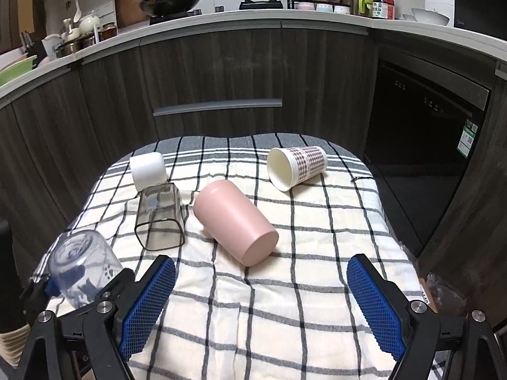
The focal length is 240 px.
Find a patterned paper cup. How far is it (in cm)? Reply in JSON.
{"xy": [296, 166], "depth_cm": 37.9}
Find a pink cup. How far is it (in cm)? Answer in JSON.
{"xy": [236, 222], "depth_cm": 28.3}
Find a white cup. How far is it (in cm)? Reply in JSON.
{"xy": [148, 167], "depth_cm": 39.9}
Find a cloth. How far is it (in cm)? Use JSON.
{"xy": [296, 333], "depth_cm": 22.4}
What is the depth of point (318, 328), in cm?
22.7
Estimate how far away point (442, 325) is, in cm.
5.7
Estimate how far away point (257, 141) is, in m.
0.562
